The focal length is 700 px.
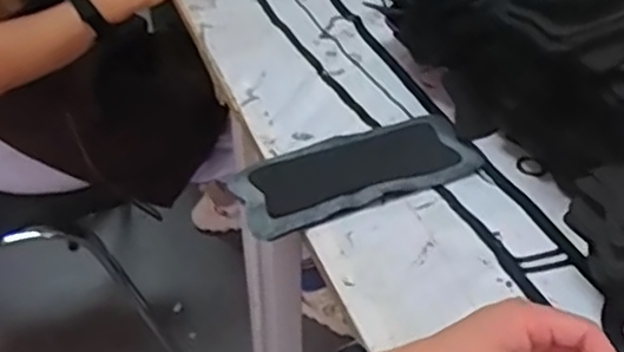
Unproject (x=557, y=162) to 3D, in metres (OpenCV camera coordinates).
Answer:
(0.229, -0.013, 0.635)

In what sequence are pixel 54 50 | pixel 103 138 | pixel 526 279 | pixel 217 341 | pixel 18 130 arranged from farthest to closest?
1. pixel 217 341
2. pixel 103 138
3. pixel 18 130
4. pixel 54 50
5. pixel 526 279

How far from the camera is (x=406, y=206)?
0.622m

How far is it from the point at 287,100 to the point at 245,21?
19.0 cm

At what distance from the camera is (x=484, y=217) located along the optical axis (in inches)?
24.17

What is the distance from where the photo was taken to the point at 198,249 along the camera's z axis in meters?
1.796

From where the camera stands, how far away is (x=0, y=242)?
112.8cm

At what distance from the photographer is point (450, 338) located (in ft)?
1.453

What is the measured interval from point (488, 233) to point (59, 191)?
79.9 cm

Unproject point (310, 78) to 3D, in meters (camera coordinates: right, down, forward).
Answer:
(0.000, -0.109, 0.783)

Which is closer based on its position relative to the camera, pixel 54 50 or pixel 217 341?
pixel 54 50

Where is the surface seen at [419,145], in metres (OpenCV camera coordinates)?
(0.106, -0.030, 0.678)

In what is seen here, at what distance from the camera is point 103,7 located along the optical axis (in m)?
0.954

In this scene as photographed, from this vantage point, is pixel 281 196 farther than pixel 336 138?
No

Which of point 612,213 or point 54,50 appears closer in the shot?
point 612,213

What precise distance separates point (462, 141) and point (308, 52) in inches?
9.23

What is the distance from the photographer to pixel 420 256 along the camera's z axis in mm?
579

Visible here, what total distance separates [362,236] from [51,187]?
2.370 ft

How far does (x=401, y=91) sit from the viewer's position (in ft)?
2.554

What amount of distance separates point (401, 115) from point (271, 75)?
6.06 inches

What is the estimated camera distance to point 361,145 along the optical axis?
0.684 m

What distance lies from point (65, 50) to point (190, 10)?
0.188m

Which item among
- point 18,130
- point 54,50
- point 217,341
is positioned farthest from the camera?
point 217,341
